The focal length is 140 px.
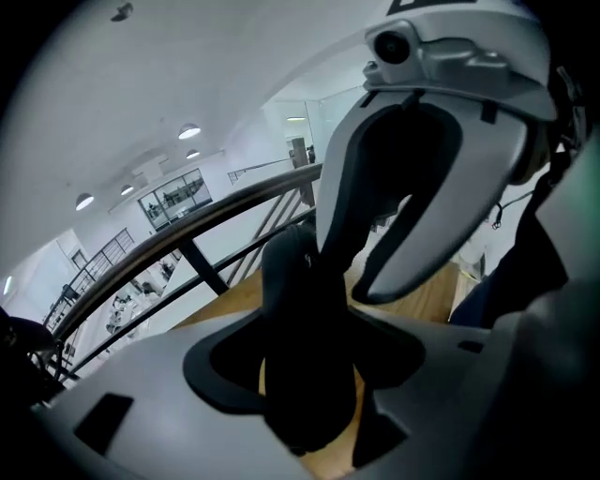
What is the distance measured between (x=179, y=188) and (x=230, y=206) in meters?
6.846

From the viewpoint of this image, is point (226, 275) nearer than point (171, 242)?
No

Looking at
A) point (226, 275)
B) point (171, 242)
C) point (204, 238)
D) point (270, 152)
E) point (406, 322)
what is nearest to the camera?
point (406, 322)

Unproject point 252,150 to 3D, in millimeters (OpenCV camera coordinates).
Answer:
(-1383, -2494, 3489)

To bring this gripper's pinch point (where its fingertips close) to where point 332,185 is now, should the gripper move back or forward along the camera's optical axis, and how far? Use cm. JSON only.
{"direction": "back", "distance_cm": 3.9}

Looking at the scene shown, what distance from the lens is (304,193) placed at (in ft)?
8.276

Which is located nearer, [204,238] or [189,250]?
[189,250]

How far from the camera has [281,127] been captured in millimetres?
2726

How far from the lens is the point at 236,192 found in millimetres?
482

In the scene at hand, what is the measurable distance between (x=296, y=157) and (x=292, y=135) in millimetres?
1660

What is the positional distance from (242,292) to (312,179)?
0.589 m

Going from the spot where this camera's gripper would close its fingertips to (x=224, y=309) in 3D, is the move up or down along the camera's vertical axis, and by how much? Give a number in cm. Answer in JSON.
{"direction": "down", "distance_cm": 18.6}

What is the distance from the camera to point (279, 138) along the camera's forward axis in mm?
2790

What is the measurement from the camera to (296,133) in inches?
126.35

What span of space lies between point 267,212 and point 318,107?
11.084 ft

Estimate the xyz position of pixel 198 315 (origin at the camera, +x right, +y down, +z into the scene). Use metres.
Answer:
(-0.371, 0.275, 0.404)

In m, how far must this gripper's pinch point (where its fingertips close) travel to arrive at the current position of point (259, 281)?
0.431

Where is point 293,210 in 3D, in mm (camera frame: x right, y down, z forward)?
(-140, -502, 2456)

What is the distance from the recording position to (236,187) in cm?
186.9

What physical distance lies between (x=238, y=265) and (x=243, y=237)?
1.550 feet

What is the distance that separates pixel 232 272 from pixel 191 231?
1912 mm

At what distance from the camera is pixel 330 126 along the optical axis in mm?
3125

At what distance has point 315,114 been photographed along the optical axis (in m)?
3.050

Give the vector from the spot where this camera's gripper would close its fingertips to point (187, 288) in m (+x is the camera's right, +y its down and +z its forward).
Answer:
(-0.468, 0.147, 0.354)

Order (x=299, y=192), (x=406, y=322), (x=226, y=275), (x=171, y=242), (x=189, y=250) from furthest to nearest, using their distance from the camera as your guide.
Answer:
(x=299, y=192) > (x=226, y=275) > (x=189, y=250) > (x=171, y=242) > (x=406, y=322)

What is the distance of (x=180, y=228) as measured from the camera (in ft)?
1.246

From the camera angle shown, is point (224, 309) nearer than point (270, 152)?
Yes
